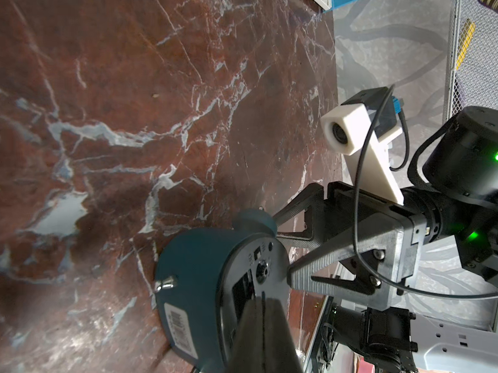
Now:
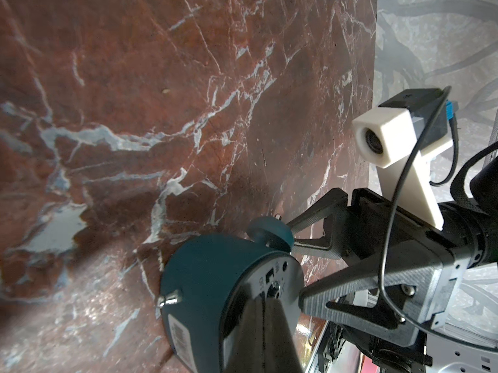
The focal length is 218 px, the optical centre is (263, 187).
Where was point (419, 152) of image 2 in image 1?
[374, 135]
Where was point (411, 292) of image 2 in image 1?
[382, 256]
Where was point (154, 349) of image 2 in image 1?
[151, 341]
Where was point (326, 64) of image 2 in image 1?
[294, 80]
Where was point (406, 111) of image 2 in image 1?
[362, 105]
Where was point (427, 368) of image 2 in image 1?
[413, 355]
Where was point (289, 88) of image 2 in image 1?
[263, 99]
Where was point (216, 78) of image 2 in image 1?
[198, 87]
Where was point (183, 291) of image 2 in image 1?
[178, 277]
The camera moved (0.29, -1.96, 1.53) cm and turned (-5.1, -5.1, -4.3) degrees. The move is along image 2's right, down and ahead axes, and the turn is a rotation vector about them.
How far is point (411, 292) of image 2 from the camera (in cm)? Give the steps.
Same point in image 1: (382, 256)
Lens distortion: small, but non-square pixels can throw off triangulation
Depth by eye ≈ 13.5 cm
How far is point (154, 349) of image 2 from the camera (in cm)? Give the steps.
Same point in image 1: (151, 341)
Lens distortion: small, but non-square pixels can throw off triangulation
Depth by eye ≈ 12.6 cm
